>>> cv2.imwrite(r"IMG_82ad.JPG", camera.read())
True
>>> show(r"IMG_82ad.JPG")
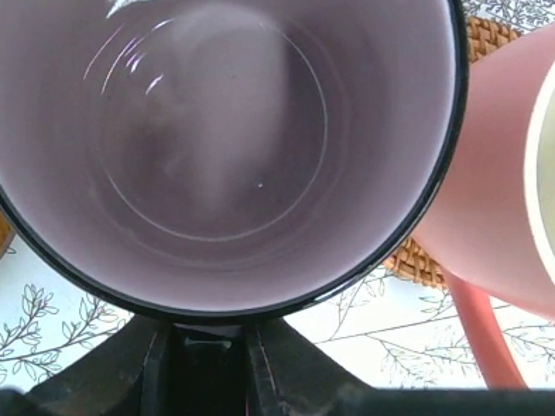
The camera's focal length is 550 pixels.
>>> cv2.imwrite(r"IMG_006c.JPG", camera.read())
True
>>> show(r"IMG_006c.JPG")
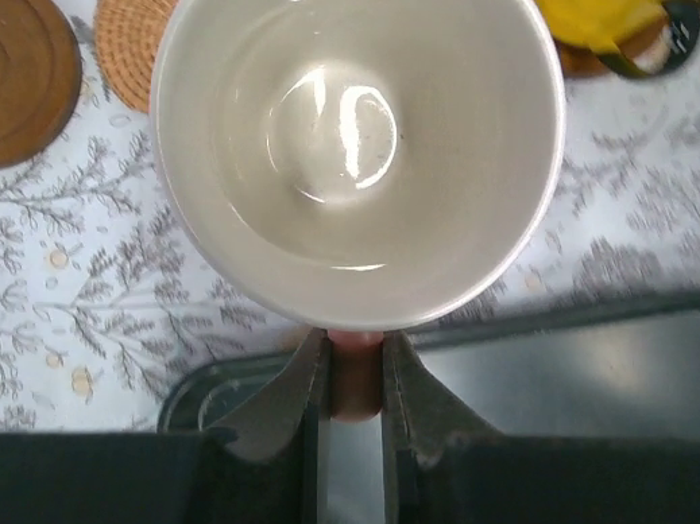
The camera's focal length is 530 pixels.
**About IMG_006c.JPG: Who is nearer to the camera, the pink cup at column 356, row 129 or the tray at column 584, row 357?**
Going with the pink cup.

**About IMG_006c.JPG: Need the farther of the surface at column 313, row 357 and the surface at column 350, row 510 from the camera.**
The surface at column 350, row 510, by depth.

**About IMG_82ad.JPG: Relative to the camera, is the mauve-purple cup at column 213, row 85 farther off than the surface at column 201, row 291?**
yes

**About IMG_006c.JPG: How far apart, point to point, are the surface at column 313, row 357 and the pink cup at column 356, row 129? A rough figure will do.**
Estimated: 0.07 m.

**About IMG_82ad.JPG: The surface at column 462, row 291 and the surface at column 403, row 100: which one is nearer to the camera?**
That's the surface at column 403, row 100.

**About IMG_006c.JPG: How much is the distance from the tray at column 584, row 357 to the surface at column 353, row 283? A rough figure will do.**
It comes to 0.23 m.

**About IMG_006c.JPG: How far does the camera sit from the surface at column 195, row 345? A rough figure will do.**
Roughly 0.29 m from the viewpoint.

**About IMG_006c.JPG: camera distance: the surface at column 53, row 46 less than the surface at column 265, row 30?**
no

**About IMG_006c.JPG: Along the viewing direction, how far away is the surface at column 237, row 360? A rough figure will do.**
It's roughly 0.27 m from the lens.

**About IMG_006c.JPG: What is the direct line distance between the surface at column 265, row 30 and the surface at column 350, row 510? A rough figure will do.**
Best guess: 0.26 m.

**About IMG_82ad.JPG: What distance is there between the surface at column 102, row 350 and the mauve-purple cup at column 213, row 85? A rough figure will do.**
0.07 m

